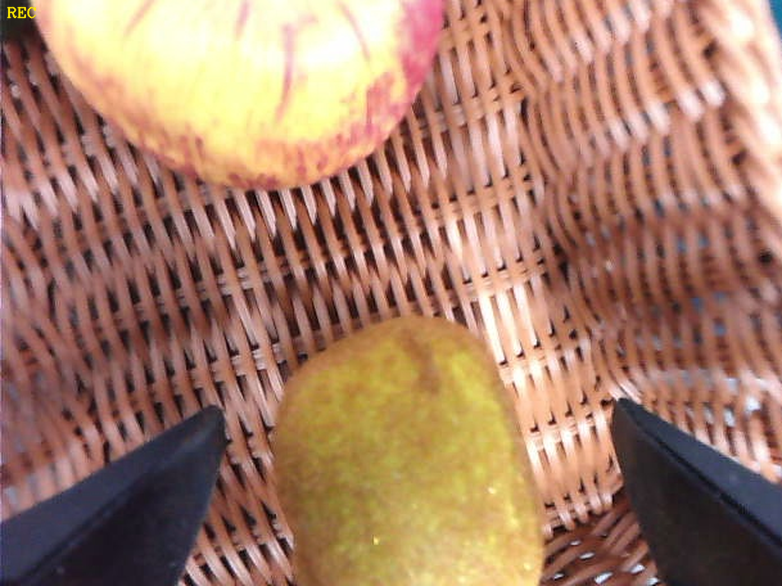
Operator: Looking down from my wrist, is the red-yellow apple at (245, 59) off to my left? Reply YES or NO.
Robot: YES
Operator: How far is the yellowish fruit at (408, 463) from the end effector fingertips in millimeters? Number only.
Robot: 15
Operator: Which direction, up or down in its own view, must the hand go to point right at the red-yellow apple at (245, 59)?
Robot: up
